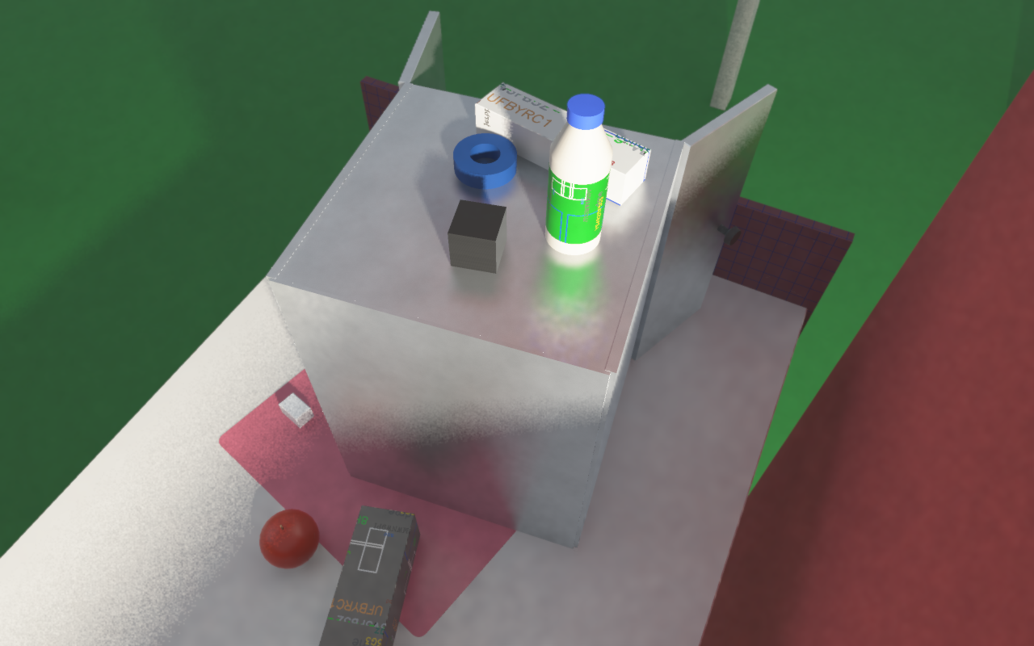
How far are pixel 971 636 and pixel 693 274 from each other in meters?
0.659

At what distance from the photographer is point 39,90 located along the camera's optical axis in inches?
114.62

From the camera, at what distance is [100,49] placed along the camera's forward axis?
309.3 cm

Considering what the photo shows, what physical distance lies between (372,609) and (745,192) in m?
2.188

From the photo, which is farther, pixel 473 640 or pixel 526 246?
pixel 473 640

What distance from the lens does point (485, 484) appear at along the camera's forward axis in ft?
2.816

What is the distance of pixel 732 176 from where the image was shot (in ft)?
2.985

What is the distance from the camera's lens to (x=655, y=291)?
3.211 ft

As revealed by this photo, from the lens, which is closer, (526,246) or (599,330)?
(599,330)

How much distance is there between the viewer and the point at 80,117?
281.0cm

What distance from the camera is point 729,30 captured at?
3.233 m

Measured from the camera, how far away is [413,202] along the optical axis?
71.6cm

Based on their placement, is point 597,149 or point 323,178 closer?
point 597,149

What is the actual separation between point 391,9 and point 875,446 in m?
3.135

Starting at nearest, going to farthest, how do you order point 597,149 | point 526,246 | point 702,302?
point 597,149 → point 526,246 → point 702,302

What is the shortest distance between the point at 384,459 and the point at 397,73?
2460 millimetres

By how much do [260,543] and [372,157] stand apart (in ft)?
1.631

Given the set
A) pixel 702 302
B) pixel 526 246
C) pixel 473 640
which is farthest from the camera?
pixel 702 302

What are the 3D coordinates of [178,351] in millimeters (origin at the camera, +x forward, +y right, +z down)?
(2142, -1023, 87)

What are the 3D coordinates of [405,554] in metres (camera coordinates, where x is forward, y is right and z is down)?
(0.859, -0.136, 0.281)

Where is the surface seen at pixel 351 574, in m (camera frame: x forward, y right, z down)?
(0.837, -0.195, 0.298)

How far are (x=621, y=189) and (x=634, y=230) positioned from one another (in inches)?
1.69

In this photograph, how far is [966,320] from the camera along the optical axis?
682 mm
